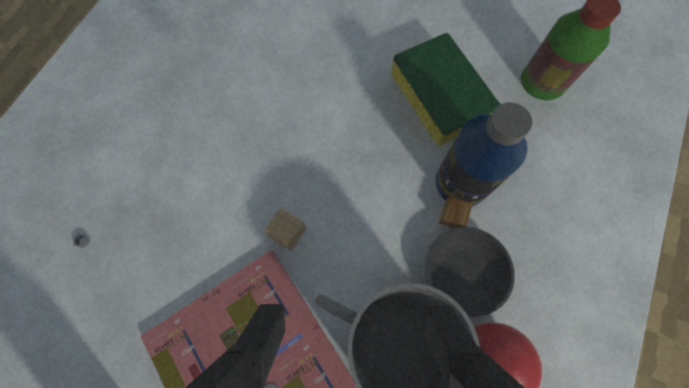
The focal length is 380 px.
Comparing the bottle at (484,154) and the nut at (78,239), the smaller distance from the camera belongs to the bottle.
From where the picture was taken, the ball at (511,352) is about 0.295 metres away.
By my estimate, the sponge at (441,86) is 0.410 metres from the camera.
Going straight from the cube at (285,229) to the mug at (394,336) covers 0.146 metres.
